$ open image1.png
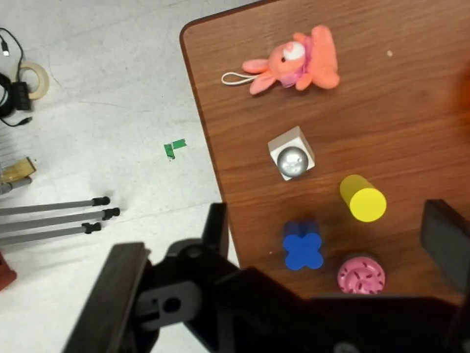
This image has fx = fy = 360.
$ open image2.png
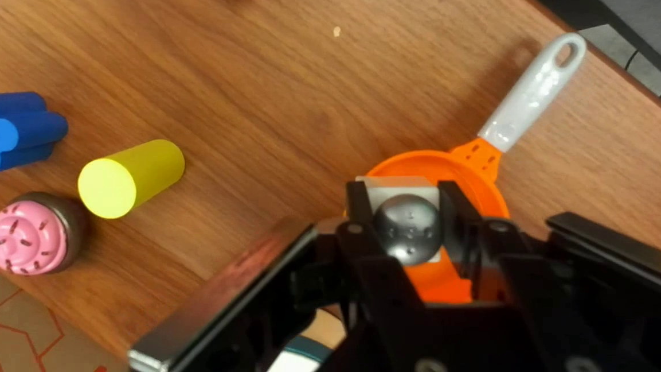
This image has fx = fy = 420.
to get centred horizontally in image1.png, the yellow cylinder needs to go left.
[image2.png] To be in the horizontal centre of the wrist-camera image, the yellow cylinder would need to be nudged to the right.
